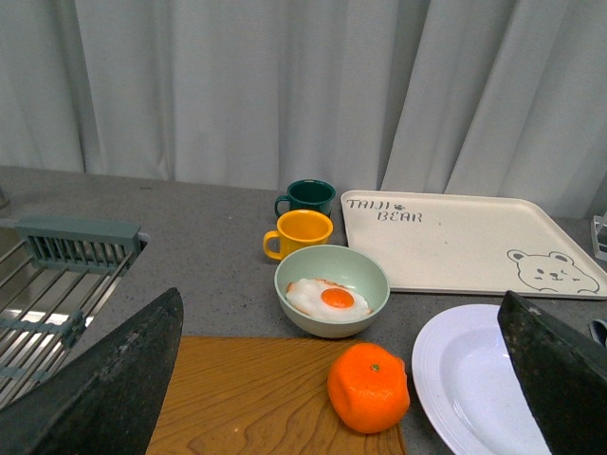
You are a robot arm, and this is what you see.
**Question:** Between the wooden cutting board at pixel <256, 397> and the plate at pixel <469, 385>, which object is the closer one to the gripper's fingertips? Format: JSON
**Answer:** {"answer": "wooden cutting board"}

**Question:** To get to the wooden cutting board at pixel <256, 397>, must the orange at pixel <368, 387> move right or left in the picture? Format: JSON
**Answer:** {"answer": "left"}

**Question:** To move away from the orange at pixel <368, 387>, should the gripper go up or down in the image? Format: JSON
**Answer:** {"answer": "up"}

